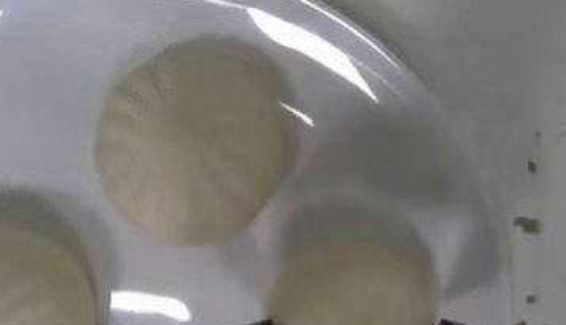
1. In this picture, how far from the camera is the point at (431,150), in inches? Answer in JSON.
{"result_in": 9.5}
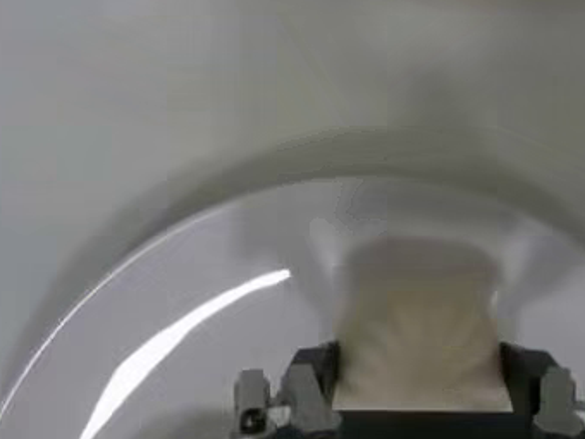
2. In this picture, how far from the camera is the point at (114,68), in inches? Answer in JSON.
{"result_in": 10.3}
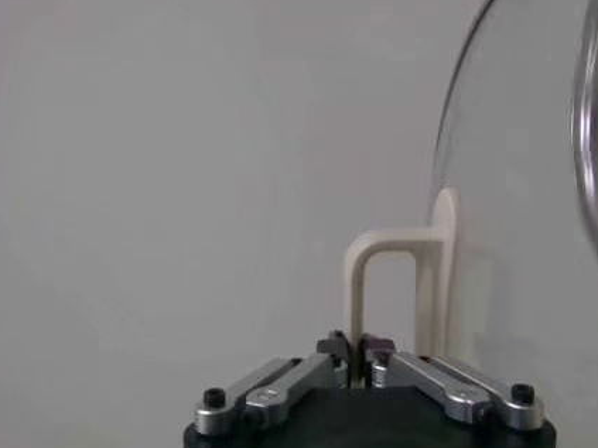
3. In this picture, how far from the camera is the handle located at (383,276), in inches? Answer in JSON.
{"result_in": 20.6}
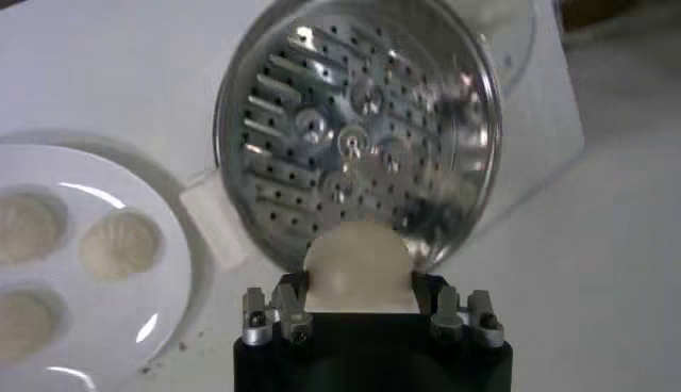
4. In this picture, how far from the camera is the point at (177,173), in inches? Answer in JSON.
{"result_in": 18.1}
